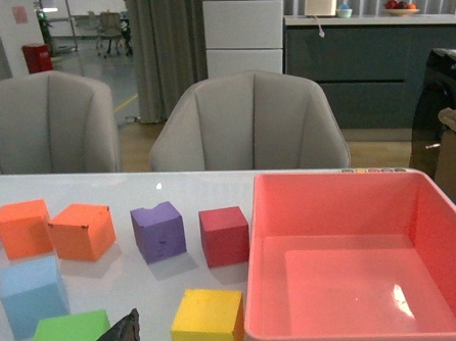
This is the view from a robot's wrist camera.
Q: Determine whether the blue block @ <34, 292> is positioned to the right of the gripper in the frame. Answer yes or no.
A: No
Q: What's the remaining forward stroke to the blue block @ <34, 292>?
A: 10.3in ahead.
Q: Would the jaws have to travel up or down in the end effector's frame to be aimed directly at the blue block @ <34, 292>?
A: You'd move down.
